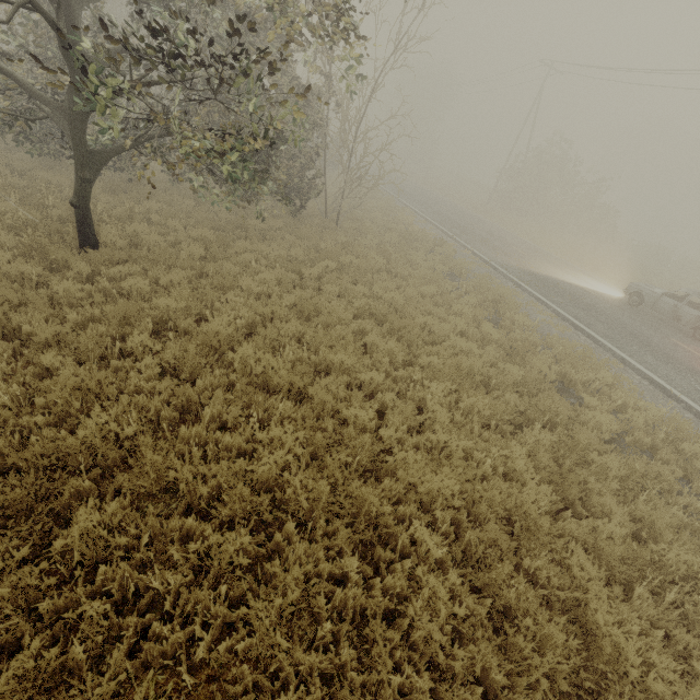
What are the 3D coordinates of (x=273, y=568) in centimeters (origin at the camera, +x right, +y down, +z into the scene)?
(-72, 208, 333)

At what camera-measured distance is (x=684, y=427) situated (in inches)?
256

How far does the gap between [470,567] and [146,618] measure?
11.4 ft

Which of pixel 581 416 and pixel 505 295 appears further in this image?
pixel 505 295

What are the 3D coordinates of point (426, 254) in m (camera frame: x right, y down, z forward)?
(3.31, -4.17, 15.25)

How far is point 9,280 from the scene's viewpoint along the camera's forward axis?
649 cm

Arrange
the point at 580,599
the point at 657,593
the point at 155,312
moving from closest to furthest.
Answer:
the point at 580,599 → the point at 657,593 → the point at 155,312

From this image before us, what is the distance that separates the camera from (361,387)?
6730mm

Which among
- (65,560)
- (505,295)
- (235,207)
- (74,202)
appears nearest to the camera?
(65,560)

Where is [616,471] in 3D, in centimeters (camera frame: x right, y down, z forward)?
(435, 199, 572)

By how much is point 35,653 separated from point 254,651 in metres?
1.64

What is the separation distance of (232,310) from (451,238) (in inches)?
594

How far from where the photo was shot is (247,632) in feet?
10.6

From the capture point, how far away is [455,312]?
1030 cm

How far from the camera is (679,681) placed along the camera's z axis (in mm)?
3512

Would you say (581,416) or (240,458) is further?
(581,416)

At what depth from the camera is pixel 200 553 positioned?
12.0 ft

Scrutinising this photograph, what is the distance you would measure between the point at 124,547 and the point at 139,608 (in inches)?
21.3

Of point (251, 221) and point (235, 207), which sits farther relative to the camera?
point (235, 207)

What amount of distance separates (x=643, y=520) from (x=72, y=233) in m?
12.4

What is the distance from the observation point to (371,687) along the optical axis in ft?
10.0

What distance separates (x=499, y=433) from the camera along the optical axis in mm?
6473
